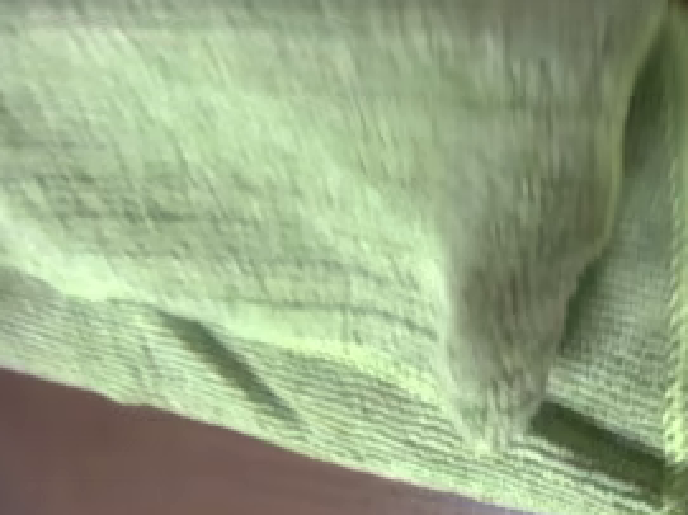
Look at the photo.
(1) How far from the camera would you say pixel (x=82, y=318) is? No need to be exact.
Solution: The range from the camera to pixel (x=82, y=318) is 22 centimeters.
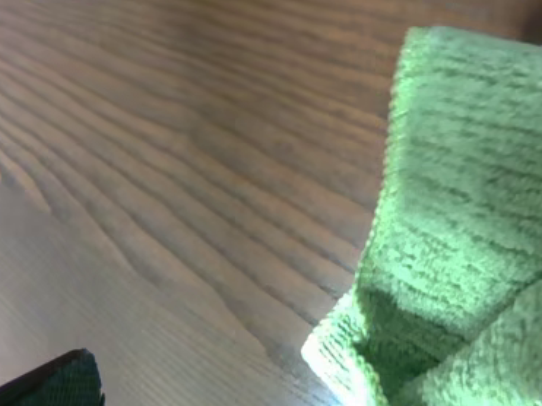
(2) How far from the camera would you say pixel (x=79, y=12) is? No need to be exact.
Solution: The range from the camera to pixel (x=79, y=12) is 26 centimeters.
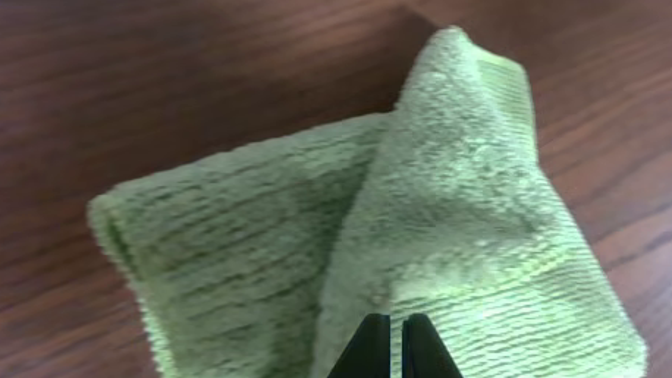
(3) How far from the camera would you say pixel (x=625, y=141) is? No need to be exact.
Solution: The range from the camera to pixel (x=625, y=141) is 21 centimeters.
